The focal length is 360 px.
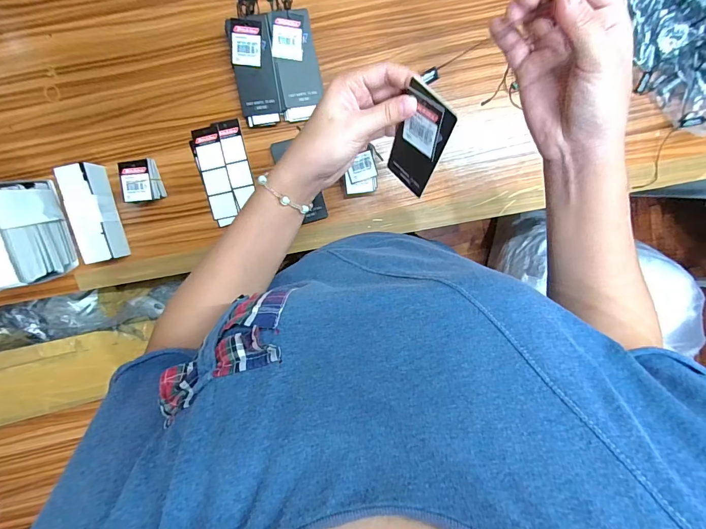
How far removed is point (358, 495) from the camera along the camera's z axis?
0.152 meters

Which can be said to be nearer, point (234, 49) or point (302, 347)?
point (302, 347)

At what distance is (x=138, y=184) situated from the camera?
0.454m

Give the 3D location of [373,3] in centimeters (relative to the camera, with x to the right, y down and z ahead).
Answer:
(2.7, -33.6, 46.4)

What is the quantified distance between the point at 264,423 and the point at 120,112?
491 millimetres

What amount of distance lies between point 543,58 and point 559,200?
0.106 meters

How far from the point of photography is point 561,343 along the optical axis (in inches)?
7.97

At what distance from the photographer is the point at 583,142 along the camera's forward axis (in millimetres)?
251

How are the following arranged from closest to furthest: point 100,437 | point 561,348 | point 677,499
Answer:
1. point 677,499
2. point 561,348
3. point 100,437

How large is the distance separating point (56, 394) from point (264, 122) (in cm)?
50.0

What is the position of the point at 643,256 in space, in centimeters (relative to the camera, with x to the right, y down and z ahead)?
(75.5, -2.0, 93.8)

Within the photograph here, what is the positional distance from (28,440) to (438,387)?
0.667 metres

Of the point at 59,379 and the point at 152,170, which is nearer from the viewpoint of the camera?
the point at 152,170

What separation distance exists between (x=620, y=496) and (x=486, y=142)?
0.436 meters

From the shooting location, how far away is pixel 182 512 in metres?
0.150

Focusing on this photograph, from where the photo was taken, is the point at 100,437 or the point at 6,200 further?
the point at 6,200

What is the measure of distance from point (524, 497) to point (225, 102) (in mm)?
508

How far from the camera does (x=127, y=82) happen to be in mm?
477

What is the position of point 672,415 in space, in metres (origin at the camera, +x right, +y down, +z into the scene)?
(0.157, 0.074, 0.178)

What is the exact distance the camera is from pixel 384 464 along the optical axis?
165 mm

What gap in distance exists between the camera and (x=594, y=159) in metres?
0.255

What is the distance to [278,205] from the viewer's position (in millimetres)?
306

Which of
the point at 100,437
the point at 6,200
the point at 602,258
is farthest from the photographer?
the point at 6,200
